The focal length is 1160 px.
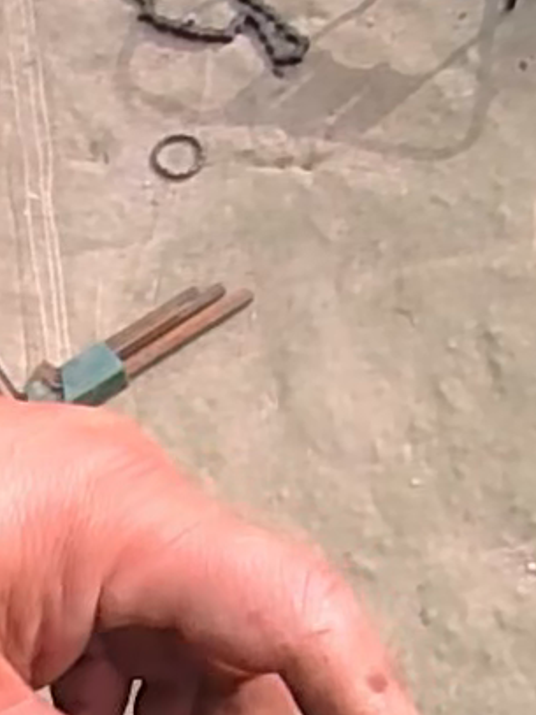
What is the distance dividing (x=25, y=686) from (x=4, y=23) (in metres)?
0.714

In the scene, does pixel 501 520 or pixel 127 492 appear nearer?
pixel 127 492

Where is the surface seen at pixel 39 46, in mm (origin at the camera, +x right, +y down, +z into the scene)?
(-165, -226, 826)

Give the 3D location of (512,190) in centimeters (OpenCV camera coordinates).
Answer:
(16.5, -11.4, 78.5)

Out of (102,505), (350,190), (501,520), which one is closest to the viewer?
(102,505)

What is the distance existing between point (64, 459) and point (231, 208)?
0.592m

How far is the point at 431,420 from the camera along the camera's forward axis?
0.728 meters

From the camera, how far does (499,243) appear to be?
77.1cm

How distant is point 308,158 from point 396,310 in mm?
125

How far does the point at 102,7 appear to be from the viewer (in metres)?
0.842

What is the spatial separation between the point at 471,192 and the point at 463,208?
0.046 ft

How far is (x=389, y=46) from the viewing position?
0.827 meters

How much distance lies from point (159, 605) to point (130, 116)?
0.651 metres

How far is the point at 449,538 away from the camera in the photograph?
704 mm

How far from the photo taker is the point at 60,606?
199 millimetres

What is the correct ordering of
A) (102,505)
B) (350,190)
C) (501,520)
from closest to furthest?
1. (102,505)
2. (501,520)
3. (350,190)

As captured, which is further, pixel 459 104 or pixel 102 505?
pixel 459 104

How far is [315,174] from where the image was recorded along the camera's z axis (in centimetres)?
78.8

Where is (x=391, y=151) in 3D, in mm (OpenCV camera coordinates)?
(85, -142, 796)

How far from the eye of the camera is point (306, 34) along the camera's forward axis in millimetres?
823

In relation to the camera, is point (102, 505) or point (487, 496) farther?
point (487, 496)

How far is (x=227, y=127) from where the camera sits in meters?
0.804

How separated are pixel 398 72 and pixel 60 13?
0.252 m
